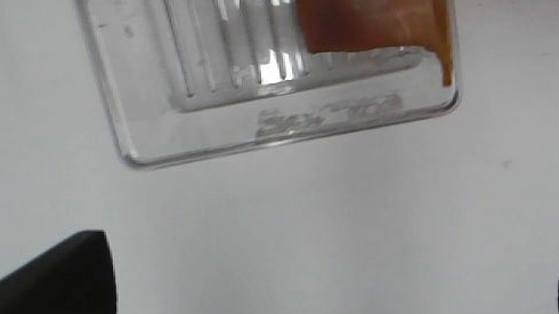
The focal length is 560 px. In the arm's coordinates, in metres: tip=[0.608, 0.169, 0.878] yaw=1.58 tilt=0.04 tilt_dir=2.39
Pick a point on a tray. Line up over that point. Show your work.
Tray: pixel (205, 70)
Where the gripper would land: (323, 82)
Offset right in the image ≈ -0.054 m
Offset up in the image ≈ 0.004 m
Image right, in the arm's axes = (cos(yaw), sin(yaw)) = (cos(1.58), sin(1.58)) = (-0.009, 1.000)
Image up, in the arm's axes = (-sin(yaw), cos(yaw)) = (-1.000, -0.009)
Move = offset right * image right + offset up * image up = -0.054 * (-0.009, 1.000) + 0.004 * (-1.000, -0.009) = (-0.004, -0.054) m
New position = tip + move = (0.608, 0.169) + (-0.004, -0.054) = (0.604, 0.115) m
Length of the move = sqrt((-0.004)^2 + (-0.054)^2) = 0.054 m
Lined up to begin with (within 0.02 m)? 0.054 >= 0.02, so no
